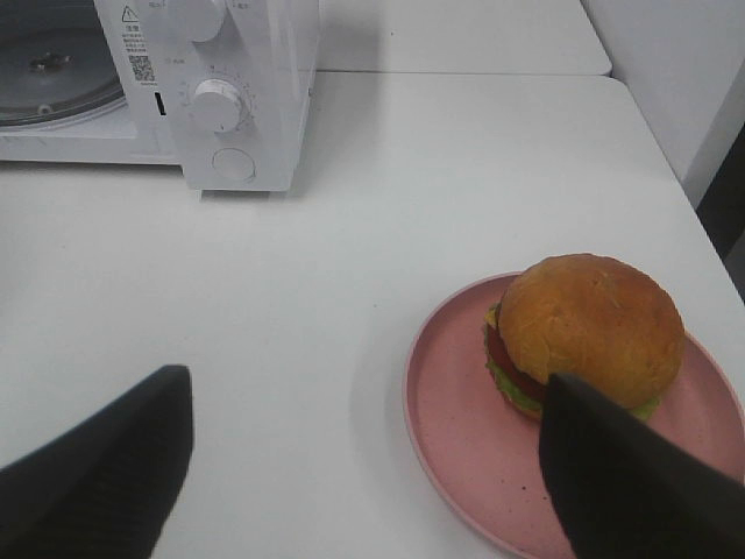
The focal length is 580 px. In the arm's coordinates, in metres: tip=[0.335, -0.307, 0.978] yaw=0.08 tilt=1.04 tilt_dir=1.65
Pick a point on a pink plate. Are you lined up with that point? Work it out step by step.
Pink plate: pixel (466, 437)
Going straight down, the gripper lands: below the picture
Error right in the picture ≈ 0.064 m
Error up in the picture ≈ 0.086 m
Picture right, in the arm's axes = (cos(yaw), sin(yaw)) = (cos(0.08), sin(0.08)) = (0.997, 0.080)
Picture up, in the arm's axes = (-sin(yaw), cos(yaw)) = (-0.080, 0.997)
Move = error right × picture right + error up × picture up = 0.064 × (0.997, 0.080) + 0.086 × (-0.080, 0.997) = (0.057, 0.091) m
Target = tip + move = (0.335, -0.307) + (0.057, 0.091) = (0.392, -0.216) m
Length of the move = √(0.057² + 0.091²) = 0.107 m
Lined up (within 0.02 m)? 0.107 ≥ 0.02, so no
